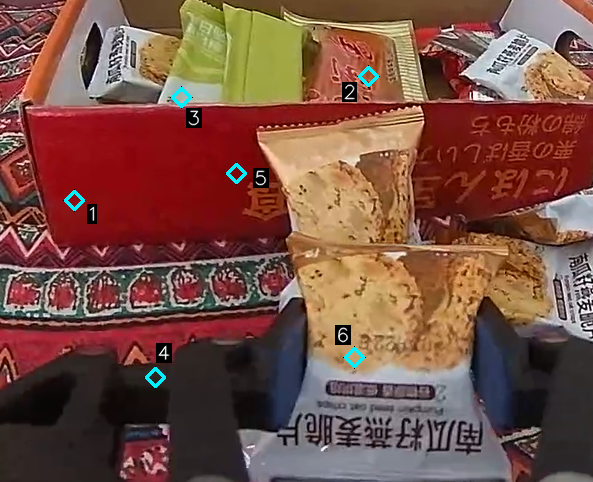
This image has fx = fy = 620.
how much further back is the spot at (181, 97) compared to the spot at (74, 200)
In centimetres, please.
4.6 cm

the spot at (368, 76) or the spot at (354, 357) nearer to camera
the spot at (354, 357)

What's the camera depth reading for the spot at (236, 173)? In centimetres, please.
24.3 cm

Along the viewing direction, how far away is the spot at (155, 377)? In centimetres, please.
9.8 cm

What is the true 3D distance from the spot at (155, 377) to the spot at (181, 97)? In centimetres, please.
21.3 cm

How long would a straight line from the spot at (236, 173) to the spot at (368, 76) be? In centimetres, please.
15.5 cm

